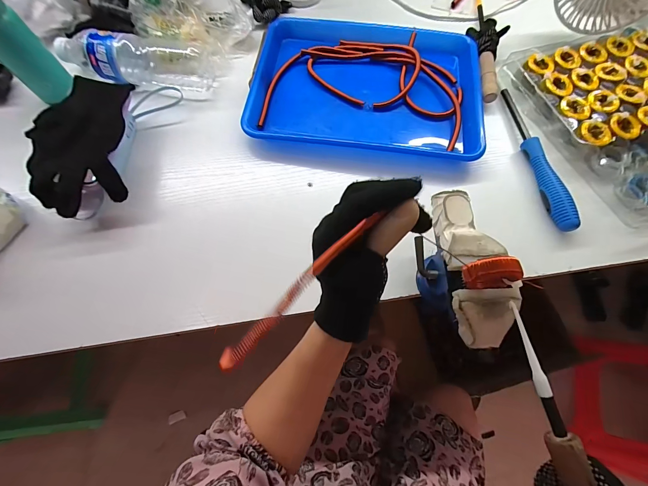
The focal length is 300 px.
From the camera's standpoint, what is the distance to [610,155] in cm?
40.7

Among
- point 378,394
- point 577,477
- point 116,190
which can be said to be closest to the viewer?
point 577,477

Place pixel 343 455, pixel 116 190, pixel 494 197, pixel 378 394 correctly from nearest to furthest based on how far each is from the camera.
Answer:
pixel 116 190 → pixel 494 197 → pixel 343 455 → pixel 378 394

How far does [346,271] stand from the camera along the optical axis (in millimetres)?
227

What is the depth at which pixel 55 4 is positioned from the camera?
0.508 metres

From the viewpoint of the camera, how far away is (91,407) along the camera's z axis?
914mm

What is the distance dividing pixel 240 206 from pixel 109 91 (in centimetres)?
23.5

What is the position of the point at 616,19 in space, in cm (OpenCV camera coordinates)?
(45.0, -34.3, 45.7)

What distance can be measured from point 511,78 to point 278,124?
0.370m

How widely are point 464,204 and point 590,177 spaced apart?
24.0 centimetres

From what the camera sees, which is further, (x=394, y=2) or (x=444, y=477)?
(x=394, y=2)

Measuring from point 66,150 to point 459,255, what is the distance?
45.9 centimetres

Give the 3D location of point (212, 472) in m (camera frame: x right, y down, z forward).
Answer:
(-0.086, 0.177, 0.230)

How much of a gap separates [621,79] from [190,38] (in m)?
0.639

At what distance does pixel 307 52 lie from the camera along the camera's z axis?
1.560ft

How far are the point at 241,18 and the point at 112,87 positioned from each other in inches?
9.03

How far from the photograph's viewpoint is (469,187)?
420mm

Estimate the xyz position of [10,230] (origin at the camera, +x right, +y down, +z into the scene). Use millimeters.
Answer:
(-392, -16, 371)

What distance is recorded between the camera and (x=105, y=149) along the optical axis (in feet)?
1.216

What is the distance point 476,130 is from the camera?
415 millimetres

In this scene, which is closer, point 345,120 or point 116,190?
point 116,190

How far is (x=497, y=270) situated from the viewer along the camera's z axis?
9.50 inches

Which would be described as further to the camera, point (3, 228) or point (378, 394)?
point (378, 394)
